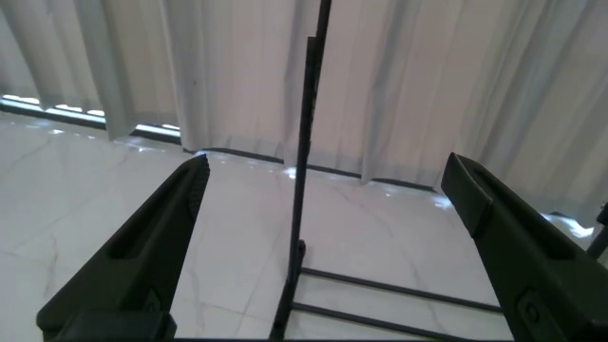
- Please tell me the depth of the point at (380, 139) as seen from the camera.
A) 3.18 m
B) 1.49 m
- B)
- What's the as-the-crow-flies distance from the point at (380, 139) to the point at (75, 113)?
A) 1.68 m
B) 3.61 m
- A)
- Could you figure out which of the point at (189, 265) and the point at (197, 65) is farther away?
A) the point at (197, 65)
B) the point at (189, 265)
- A)
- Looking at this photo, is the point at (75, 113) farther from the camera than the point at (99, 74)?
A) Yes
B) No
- A)
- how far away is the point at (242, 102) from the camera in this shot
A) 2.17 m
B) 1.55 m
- B)
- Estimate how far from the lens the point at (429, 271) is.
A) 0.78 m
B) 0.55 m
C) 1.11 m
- C)
